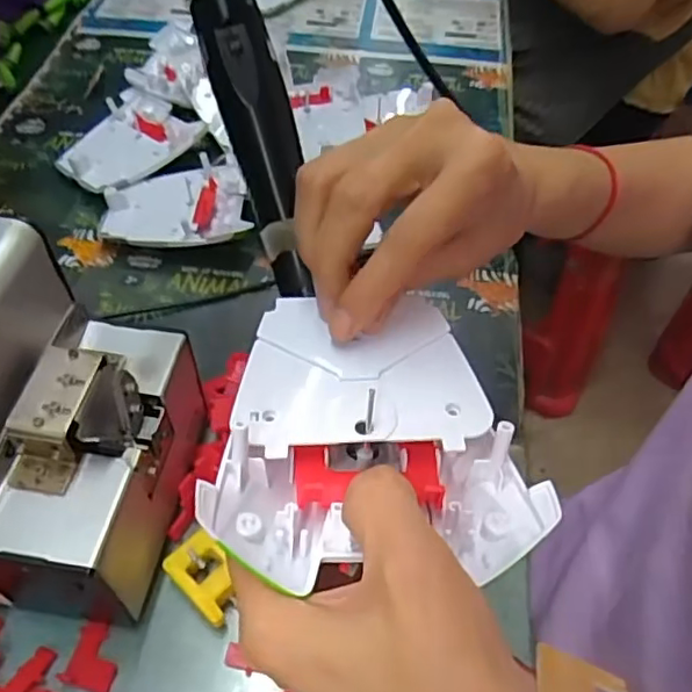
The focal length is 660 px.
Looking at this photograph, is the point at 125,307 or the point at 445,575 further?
the point at 125,307

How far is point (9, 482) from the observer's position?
0.278 metres

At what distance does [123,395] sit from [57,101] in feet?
1.304

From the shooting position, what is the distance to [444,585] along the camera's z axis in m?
0.161

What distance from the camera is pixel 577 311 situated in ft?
3.707

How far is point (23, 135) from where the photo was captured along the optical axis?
552mm

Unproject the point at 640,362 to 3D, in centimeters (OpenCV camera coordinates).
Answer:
(63.8, 3.7, 143.2)

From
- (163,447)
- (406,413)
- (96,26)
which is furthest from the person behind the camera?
(96,26)

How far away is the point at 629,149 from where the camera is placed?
0.370m

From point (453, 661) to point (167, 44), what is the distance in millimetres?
594

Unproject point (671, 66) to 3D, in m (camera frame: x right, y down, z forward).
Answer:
(0.387, -0.332, 0.785)

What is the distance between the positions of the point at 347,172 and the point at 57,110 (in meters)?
0.455

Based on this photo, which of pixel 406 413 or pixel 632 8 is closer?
pixel 406 413

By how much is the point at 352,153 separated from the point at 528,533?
133 mm

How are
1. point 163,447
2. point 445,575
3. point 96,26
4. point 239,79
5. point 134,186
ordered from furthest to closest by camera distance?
point 96,26, point 134,186, point 239,79, point 163,447, point 445,575

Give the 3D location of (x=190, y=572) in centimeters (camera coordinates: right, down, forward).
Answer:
(-7.6, 11.2, 32.5)

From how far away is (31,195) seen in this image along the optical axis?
1.657 ft

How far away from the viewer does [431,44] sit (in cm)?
64.2

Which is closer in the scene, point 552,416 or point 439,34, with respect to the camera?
point 439,34

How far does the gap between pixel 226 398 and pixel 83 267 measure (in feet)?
0.536

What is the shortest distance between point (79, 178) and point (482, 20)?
0.434 metres

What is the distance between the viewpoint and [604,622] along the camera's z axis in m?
0.379

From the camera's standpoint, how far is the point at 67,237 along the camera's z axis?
48.4cm
